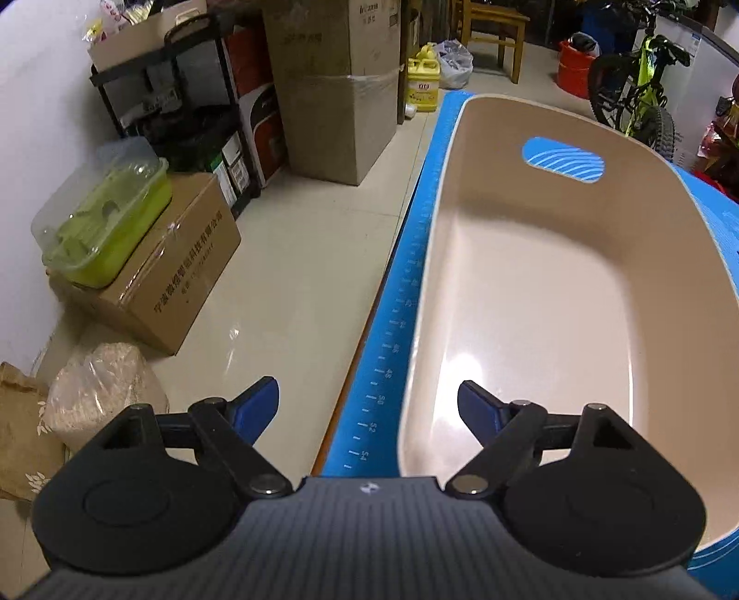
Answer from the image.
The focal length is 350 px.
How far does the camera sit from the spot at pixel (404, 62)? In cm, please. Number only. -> 101.9
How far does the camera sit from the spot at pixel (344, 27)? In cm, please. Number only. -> 60.7
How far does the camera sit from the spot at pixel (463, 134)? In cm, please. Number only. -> 23.4
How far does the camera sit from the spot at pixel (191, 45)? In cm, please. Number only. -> 51.5
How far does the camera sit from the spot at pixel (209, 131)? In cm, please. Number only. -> 72.0
